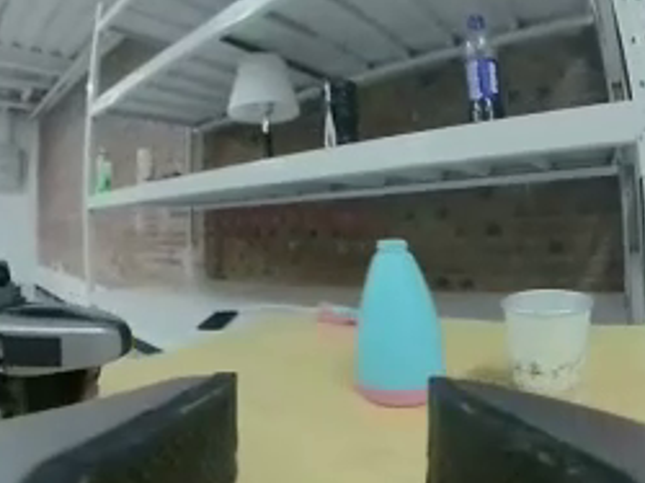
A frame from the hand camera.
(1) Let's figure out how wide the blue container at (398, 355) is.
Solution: 7.0 centimetres
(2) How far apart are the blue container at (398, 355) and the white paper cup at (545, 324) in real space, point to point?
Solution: 12.3 centimetres
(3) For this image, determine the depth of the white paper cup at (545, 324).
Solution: 27.2 centimetres
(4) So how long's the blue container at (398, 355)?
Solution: 14.4 centimetres
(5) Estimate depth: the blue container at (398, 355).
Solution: 31.5 centimetres
